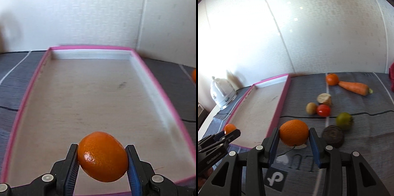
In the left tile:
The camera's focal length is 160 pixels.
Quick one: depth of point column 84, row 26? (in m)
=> 0.331 m or so.
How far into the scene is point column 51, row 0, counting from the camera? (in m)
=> It's 0.290 m away.
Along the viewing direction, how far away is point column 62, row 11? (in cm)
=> Approximately 30.8 cm.
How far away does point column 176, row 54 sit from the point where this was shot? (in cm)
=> I'd estimate 35.2 cm.
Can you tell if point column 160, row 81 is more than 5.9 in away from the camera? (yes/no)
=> yes
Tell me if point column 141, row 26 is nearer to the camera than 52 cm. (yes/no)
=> yes
